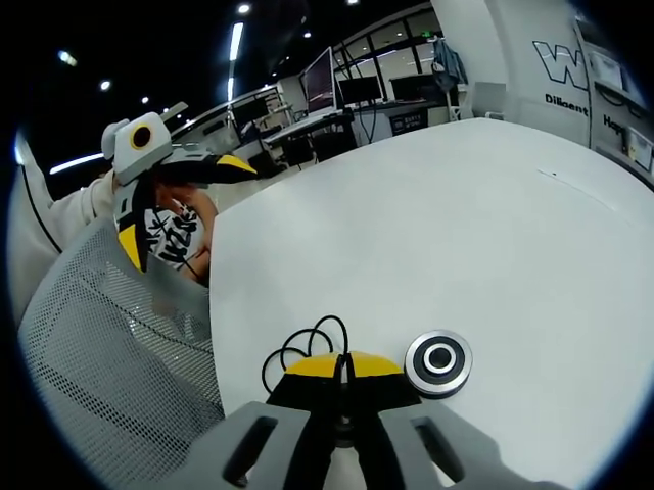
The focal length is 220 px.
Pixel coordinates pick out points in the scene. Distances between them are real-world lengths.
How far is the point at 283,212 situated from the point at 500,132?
0.73m

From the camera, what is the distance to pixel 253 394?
130mm

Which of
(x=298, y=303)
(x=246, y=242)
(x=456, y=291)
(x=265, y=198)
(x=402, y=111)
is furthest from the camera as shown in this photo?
(x=402, y=111)

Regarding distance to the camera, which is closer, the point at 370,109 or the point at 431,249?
the point at 431,249

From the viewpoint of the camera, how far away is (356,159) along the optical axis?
482 millimetres

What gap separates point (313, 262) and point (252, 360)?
0.12 metres

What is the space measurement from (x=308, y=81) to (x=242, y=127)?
3.12 m

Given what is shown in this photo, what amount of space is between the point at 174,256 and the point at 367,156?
642 millimetres

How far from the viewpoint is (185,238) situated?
57.9 cm

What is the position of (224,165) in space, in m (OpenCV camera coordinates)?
(-0.116, -0.088, 0.190)

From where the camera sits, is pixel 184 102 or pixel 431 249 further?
pixel 184 102

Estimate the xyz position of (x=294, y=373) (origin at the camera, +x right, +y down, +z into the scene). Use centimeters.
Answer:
(-1.7, 5.1, 7.9)

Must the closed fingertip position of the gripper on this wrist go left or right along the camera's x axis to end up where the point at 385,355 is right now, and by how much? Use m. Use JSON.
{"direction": "right", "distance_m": 0.029}

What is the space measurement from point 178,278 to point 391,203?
30.5 cm

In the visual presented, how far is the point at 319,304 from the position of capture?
0.18m

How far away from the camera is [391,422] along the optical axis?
4.6 centimetres

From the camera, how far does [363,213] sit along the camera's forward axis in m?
0.28

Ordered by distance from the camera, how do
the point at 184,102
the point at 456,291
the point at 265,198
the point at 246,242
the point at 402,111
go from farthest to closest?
1. the point at 184,102
2. the point at 402,111
3. the point at 265,198
4. the point at 246,242
5. the point at 456,291

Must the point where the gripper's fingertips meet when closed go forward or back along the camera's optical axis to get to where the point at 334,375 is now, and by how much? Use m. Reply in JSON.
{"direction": "back", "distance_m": 0.046}

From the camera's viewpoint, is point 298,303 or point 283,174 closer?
point 298,303

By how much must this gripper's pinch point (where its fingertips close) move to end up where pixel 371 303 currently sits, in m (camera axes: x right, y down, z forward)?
(0.024, -0.019, 0.045)

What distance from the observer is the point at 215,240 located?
0.36 meters

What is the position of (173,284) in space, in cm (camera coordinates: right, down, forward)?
(-21.0, 4.3, 21.8)

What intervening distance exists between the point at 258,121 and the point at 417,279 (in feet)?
13.13

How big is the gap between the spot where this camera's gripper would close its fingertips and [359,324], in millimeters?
36

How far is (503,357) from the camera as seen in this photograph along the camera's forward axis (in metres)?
0.10

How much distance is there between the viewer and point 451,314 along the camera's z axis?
5.50 inches
